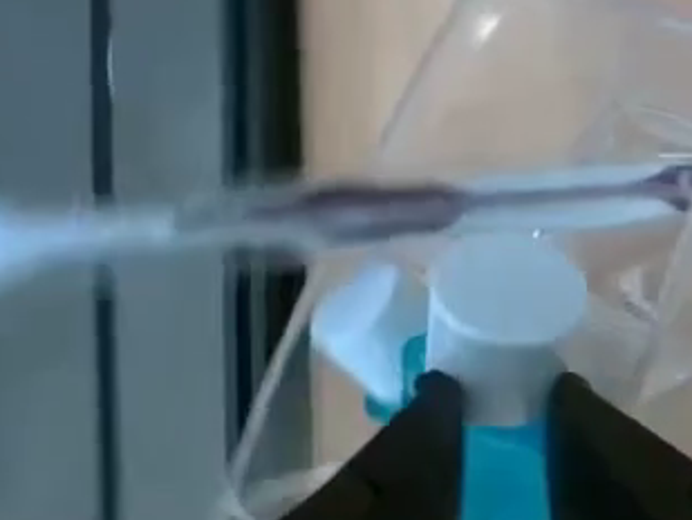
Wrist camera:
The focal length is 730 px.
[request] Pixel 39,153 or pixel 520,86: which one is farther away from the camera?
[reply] Pixel 39,153.
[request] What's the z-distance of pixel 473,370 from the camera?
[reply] Approximately 10cm.
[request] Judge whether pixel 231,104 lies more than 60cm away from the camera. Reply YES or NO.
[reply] NO.
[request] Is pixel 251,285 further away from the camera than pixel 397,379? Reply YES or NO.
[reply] YES.
